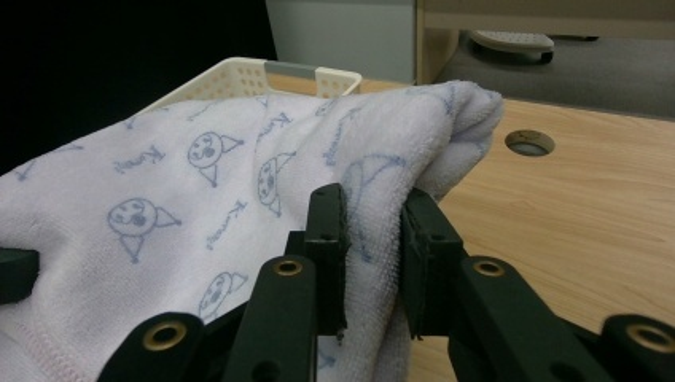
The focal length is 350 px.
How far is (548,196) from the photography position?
1.050ft

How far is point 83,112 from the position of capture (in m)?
1.003

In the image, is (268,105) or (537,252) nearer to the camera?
(268,105)

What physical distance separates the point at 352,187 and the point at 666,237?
1.033 ft

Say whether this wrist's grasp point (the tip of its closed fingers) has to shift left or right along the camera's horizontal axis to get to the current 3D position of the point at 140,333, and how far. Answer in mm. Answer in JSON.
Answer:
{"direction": "left", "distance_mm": 40}

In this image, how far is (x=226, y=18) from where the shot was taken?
1.298 meters

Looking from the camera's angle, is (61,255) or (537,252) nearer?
(61,255)

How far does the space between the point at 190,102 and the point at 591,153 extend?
37.8 cm

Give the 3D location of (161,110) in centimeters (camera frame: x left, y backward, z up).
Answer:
(10.0, -19.6, 4.6)

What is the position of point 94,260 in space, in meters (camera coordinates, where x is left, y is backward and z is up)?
(0.087, -0.124, -0.025)

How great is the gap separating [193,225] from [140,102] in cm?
117.0

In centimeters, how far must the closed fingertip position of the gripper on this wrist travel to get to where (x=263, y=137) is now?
8.5

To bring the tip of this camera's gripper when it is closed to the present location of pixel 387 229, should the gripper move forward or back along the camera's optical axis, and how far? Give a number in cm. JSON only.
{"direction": "back", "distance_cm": 2.8}

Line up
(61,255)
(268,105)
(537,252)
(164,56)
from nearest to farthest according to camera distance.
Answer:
(61,255), (268,105), (537,252), (164,56)

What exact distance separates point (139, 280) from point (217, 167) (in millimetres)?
64

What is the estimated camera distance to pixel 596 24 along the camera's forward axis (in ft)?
3.672

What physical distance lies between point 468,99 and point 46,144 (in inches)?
47.54

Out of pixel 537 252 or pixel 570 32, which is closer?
pixel 537 252

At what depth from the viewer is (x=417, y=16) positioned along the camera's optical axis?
1.326m

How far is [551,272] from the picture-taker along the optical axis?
265mm

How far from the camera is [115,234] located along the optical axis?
0.133 metres

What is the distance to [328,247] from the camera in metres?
0.073

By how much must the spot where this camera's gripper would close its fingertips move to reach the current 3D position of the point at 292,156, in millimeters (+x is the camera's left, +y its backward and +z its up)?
(27, -32, 21)

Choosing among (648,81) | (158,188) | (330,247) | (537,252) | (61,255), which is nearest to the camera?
(330,247)

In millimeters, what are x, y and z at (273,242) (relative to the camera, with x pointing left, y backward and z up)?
(24, -133, -20)

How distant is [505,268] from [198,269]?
0.379 feet

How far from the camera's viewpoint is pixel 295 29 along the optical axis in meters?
1.504
